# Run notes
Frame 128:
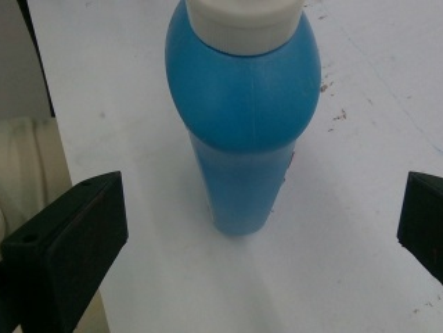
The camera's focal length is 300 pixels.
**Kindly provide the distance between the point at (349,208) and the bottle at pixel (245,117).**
About 195 millimetres

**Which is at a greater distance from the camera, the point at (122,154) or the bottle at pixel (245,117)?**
The point at (122,154)

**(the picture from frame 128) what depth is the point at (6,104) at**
About 1119 millimetres

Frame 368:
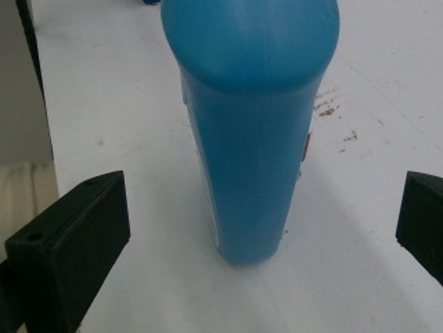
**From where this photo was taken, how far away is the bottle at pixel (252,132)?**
About 93 millimetres

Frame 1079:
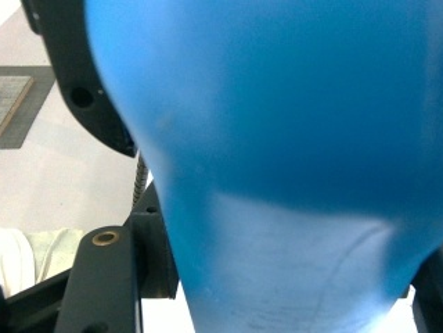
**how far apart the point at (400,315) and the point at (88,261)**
About 260 millimetres

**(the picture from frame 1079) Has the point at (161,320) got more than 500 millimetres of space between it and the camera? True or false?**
False

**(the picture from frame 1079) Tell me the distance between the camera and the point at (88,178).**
About 438 millimetres

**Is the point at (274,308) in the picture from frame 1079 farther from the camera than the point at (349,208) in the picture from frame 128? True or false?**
False

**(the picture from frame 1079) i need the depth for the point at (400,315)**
About 233 millimetres

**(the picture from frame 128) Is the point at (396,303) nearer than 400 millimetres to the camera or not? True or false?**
True

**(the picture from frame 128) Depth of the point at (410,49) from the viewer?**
About 314 millimetres

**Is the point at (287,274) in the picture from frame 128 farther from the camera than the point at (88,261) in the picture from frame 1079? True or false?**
True

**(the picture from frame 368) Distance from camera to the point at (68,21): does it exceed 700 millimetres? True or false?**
False

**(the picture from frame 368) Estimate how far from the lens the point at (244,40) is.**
About 74 millimetres

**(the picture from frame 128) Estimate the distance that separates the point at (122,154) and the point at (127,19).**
About 164 millimetres

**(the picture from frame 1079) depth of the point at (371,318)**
About 75 millimetres

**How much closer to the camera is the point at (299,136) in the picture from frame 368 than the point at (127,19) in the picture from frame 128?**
229 millimetres

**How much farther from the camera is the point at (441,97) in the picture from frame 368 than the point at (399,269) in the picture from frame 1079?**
224 millimetres

